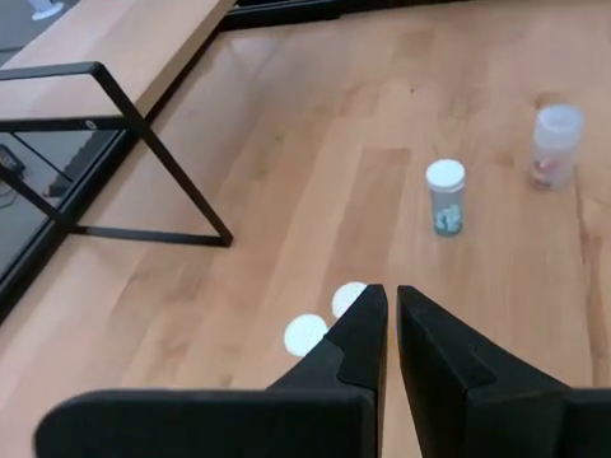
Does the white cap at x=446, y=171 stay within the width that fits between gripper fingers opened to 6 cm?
Yes

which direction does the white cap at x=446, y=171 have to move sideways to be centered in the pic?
Left

